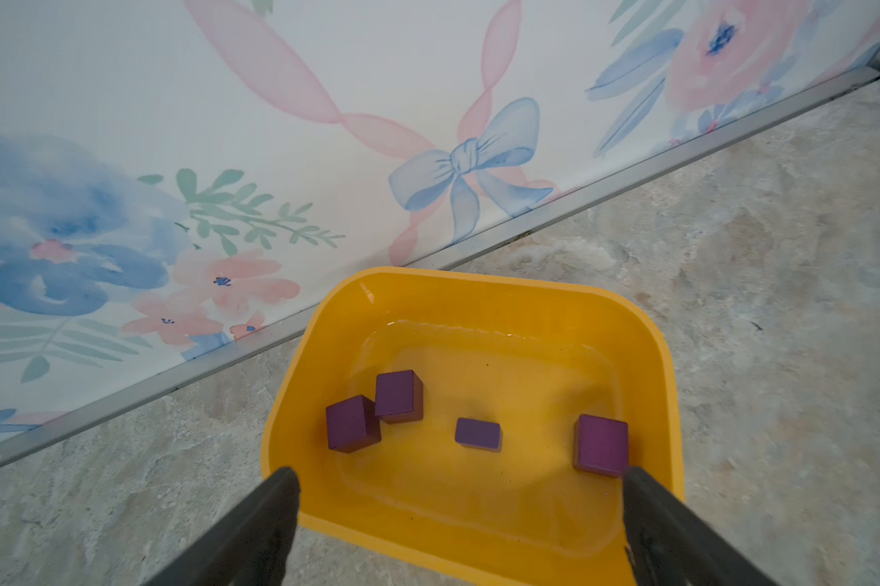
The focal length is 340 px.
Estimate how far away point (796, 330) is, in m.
0.258
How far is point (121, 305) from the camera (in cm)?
28.8
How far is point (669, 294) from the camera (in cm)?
28.8
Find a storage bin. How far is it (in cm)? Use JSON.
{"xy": [456, 296], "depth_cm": 26.6}
